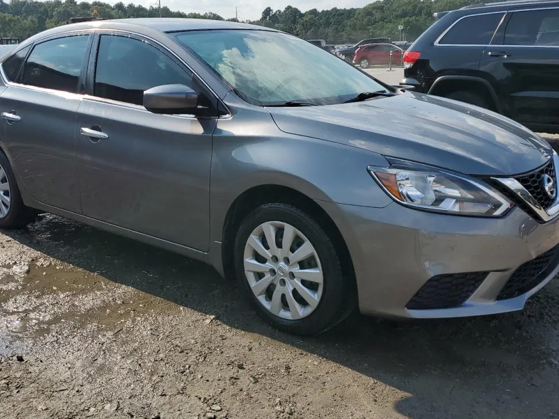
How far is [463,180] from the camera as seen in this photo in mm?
2881

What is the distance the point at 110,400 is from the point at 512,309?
1.92 meters

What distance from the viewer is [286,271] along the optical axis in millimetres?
3238

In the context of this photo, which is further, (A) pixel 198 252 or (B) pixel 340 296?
(A) pixel 198 252

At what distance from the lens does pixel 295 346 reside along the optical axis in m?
3.25

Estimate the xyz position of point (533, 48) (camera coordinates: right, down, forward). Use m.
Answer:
(2.97, -1.89, 7.28)

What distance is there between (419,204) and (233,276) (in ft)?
4.18

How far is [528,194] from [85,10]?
249 feet

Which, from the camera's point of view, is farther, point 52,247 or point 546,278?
point 52,247

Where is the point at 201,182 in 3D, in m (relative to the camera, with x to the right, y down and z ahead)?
(-0.44, -0.15, 3.49)

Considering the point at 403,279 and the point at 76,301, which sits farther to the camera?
the point at 76,301

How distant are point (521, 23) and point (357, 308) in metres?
5.34

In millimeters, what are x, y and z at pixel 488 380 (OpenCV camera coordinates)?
(970, 797, 2942)

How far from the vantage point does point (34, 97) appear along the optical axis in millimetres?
4491

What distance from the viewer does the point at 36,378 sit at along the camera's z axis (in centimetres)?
297

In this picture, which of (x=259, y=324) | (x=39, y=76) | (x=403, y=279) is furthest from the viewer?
(x=39, y=76)

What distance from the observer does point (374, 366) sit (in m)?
3.08

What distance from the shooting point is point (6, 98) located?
4.72m

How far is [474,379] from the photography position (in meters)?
2.96

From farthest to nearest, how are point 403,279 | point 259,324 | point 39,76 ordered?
1. point 39,76
2. point 259,324
3. point 403,279

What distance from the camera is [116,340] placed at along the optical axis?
3354mm

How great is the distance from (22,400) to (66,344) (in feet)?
1.82

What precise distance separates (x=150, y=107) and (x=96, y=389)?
152cm
